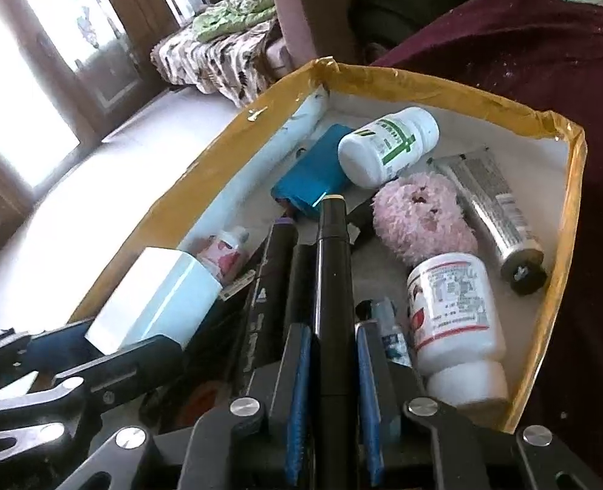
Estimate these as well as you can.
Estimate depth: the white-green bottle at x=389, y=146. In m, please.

~0.181 m

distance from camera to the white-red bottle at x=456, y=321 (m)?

~0.119 m

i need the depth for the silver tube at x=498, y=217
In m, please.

~0.150 m

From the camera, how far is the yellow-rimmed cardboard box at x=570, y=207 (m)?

~0.128 m

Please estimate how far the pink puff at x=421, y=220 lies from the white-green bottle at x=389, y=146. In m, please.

~0.046 m

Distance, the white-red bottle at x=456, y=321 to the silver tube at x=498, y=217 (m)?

~0.061 m

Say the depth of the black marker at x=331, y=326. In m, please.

~0.120 m

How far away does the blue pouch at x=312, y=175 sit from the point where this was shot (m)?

~0.208 m

